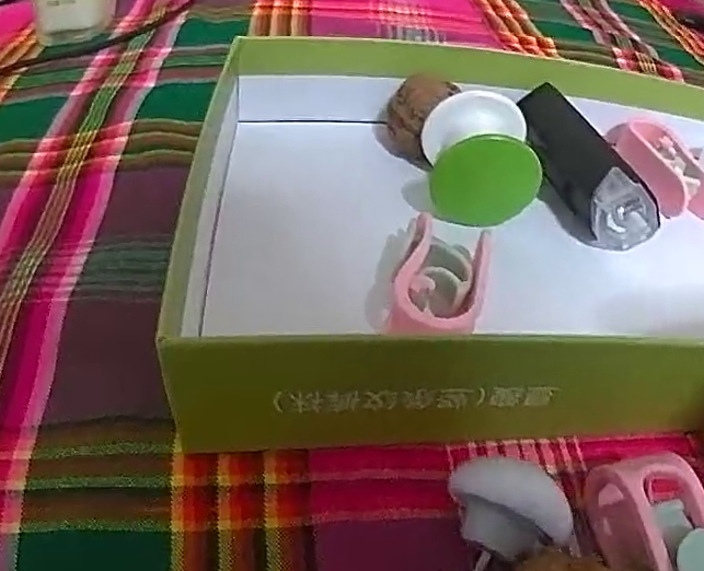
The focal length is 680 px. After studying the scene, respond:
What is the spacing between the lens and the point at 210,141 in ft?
0.618

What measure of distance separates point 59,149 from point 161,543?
0.554ft

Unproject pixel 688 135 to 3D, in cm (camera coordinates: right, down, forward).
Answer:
(13.5, -6.9, 25.4)

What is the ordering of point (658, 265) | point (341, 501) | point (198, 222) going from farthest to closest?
point (658, 265), point (198, 222), point (341, 501)

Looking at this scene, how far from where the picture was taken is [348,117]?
246mm

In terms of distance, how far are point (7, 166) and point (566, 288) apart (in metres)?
0.206

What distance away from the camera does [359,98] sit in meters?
0.243

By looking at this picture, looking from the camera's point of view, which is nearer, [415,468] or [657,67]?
[415,468]

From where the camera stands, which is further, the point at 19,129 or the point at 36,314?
the point at 19,129

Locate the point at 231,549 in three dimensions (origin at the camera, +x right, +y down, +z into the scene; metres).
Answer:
(-0.026, 0.052, 0.129)

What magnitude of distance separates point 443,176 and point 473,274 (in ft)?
0.128

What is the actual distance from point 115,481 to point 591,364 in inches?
4.19

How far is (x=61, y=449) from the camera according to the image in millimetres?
145

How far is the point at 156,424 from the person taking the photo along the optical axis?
0.493 feet

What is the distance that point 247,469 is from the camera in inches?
5.60

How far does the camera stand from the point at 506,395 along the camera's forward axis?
13.8 cm

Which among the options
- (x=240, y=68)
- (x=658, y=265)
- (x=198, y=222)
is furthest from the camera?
(x=240, y=68)

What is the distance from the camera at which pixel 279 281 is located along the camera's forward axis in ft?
0.607

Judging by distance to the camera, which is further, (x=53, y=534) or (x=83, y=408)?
(x=83, y=408)

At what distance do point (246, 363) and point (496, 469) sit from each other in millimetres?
51

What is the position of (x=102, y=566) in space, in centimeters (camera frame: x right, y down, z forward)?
(-5.5, 5.3, 12.5)

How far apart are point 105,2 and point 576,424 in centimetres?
31.5

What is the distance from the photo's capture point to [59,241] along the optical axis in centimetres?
19.9
